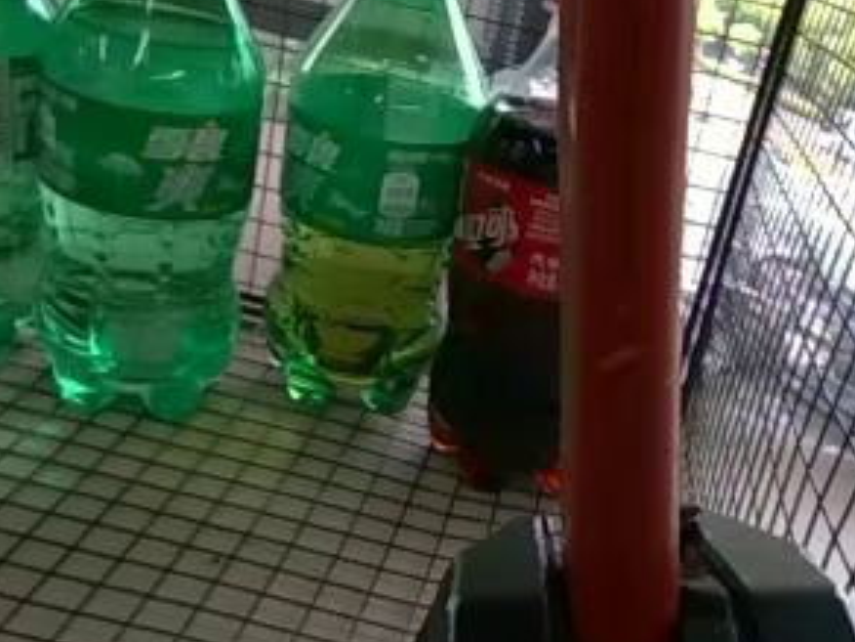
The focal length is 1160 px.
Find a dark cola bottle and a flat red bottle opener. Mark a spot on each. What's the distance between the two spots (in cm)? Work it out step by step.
Dark cola bottle: at (502, 303), depth ≈ 33.0 cm
Flat red bottle opener: at (625, 241), depth ≈ 7.0 cm
Difference across the image ≈ 2.8 cm
Depth difference = 33.0 − 7.0 = 26.0 cm
Distance = √(difference across the image² + depth difference²) = √(2.8² + 26.0²) = 26.2 cm
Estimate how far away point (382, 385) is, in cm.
37.7
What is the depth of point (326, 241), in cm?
34.9
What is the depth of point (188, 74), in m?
0.309
